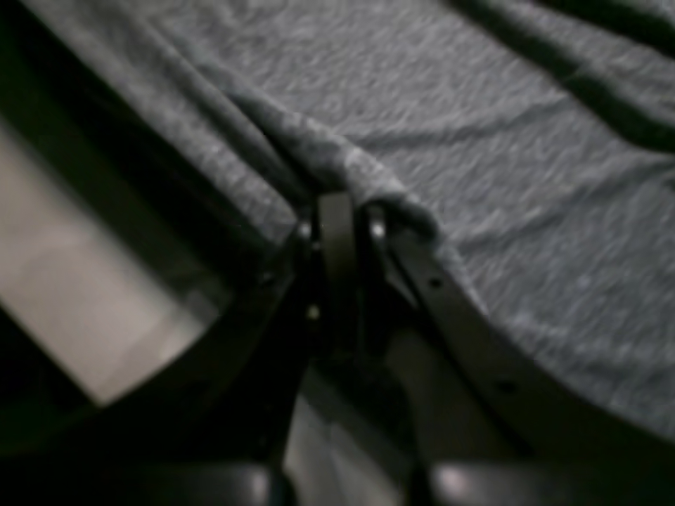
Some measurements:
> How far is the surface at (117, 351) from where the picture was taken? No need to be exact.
Maybe 151 millimetres.
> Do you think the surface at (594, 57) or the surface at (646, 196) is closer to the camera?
The surface at (646, 196) is closest.
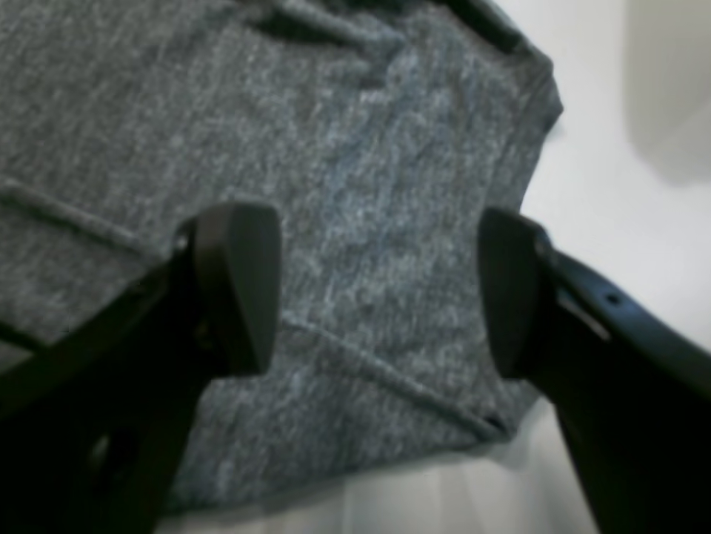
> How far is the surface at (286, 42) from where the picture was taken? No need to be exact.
Maybe 195 millimetres.
